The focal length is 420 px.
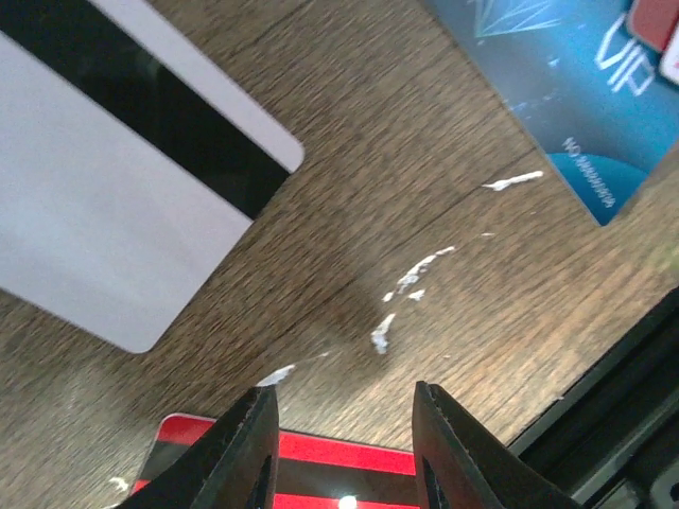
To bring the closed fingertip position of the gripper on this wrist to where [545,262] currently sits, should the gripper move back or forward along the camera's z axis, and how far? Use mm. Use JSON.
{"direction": "forward", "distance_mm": 20}

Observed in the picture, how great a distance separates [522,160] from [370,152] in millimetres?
41

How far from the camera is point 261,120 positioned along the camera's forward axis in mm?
79

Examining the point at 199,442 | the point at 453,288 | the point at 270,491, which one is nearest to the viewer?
the point at 199,442

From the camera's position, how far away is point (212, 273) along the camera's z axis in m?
0.09

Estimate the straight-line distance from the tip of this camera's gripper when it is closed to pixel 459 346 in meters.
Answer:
0.04

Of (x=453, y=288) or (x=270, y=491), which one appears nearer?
(x=270, y=491)

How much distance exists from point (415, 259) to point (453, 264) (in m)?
0.01

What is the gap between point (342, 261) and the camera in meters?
0.09

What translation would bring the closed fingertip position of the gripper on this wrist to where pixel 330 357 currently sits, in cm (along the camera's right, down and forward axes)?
(-0.4, -1.0, 0.6)

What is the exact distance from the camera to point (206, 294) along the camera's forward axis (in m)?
0.09

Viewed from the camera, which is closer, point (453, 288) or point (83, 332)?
point (83, 332)

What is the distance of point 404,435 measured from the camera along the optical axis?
0.12 metres

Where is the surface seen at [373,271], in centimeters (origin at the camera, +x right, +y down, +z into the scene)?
(0.7, 0.3, 9.8)

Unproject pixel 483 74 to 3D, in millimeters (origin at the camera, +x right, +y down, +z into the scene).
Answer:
(31, -41, 91)

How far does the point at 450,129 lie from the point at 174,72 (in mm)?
58

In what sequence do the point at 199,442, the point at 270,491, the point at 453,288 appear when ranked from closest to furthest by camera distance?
the point at 199,442 < the point at 270,491 < the point at 453,288

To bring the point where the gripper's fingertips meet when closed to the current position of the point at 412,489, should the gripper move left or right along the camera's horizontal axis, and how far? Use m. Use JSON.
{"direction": "right", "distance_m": 0.020}

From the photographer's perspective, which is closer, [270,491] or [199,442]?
[199,442]

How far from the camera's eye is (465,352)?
11.6 centimetres

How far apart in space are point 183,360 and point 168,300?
0.047 ft

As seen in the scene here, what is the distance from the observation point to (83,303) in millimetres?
78

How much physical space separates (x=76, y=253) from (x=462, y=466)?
7.5cm

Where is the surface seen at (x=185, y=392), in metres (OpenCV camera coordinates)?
(-0.035, 0.030, 0.091)

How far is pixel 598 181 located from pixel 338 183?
0.245 feet

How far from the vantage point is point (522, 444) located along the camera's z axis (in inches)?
6.43

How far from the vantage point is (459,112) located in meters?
0.09
